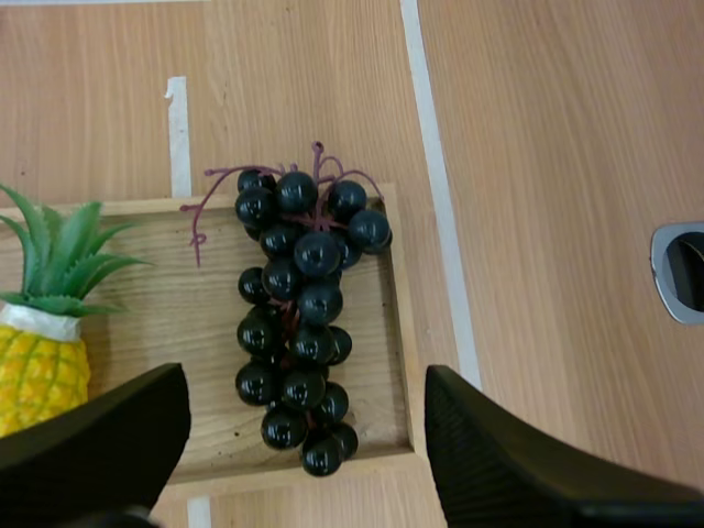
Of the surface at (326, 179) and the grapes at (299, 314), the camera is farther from the surface at (326, 179).
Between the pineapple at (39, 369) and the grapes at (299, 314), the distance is 12 cm.
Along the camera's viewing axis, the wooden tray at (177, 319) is 24 cm out.
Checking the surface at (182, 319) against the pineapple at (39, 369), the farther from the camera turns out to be the surface at (182, 319).
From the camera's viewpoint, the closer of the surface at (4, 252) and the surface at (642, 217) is the surface at (4, 252).
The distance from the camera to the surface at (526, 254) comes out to 28 cm.
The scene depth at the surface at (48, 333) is 19 cm.
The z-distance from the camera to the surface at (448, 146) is 29 cm.
